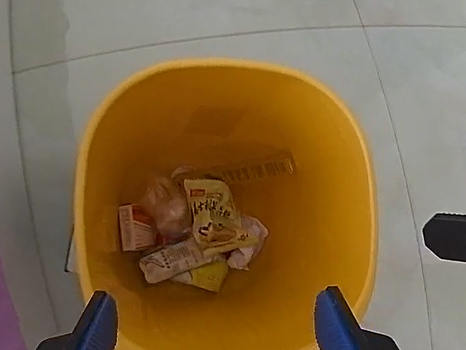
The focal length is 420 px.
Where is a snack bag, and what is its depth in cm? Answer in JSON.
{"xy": [217, 222], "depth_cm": 44.3}
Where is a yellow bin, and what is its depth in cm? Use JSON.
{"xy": [190, 112], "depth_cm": 35.7}
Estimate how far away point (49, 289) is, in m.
0.592
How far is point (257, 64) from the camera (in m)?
0.283
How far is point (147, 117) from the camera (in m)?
0.337
